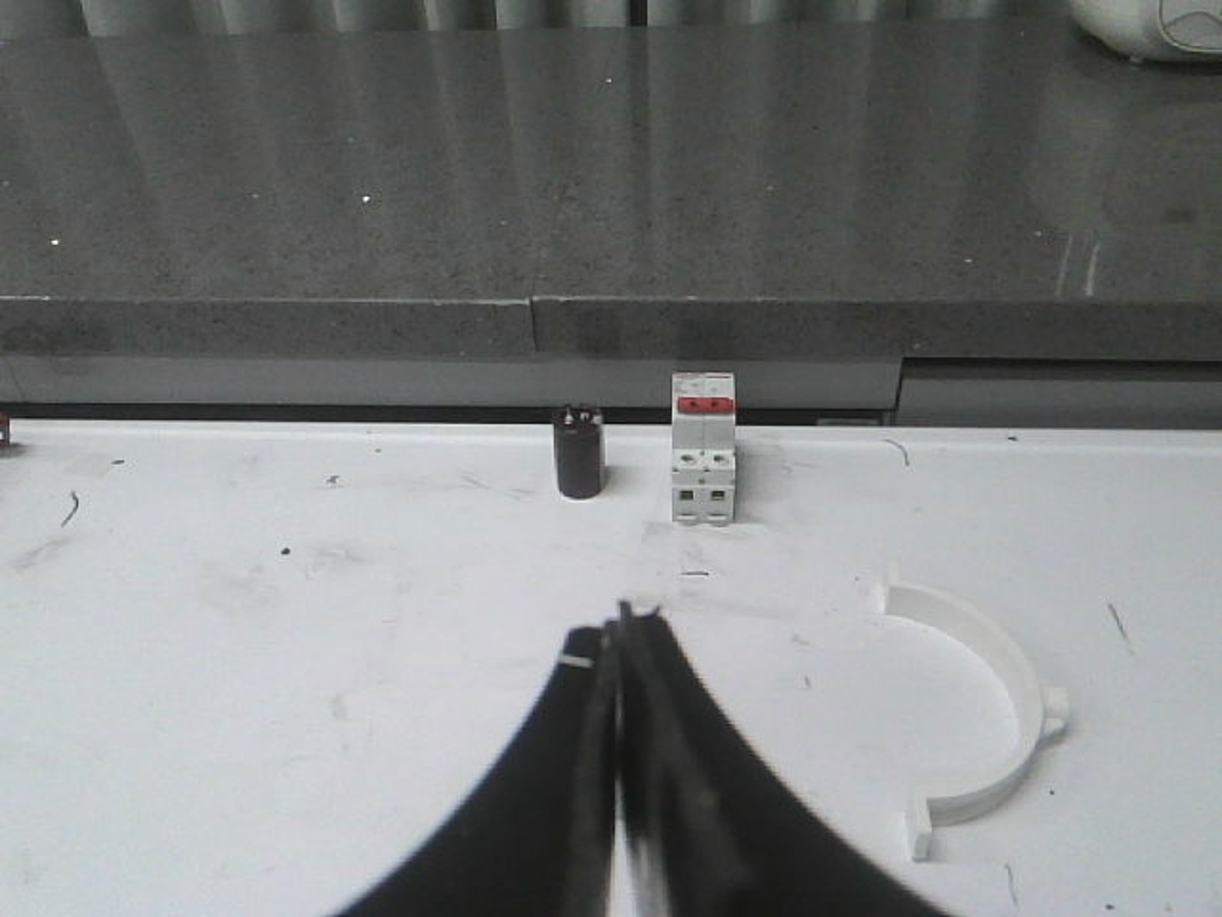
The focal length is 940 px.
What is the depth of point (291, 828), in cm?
40.5
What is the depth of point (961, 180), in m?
0.67
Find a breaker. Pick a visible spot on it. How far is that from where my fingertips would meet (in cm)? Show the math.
Where the fingertips would meet: pixel (629, 694), depth ≈ 11.7 cm
Breaker: pixel (701, 463), depth ≈ 52.5 cm
Ahead = object depth - fingertip depth = 52.5 - 11.7 = 40.8 cm
Right of the fingertips ≈ 5.1 cm
Down from the fingertips ≈ -1.7 cm
Straight-line distance = sqrt(ahead^2 + right^2 + down^2) = sqrt(40.8^2 + 5.1^2 + (-1.7)^2) = 41.2 cm
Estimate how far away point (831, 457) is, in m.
0.59
